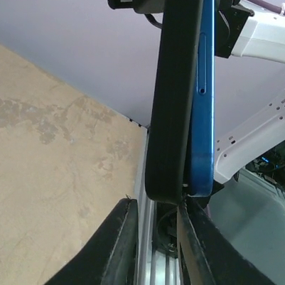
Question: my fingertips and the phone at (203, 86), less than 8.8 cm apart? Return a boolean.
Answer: true

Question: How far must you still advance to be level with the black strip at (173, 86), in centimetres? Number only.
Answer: 1

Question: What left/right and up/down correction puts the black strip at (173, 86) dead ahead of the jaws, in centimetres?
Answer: right: 1, up: 4

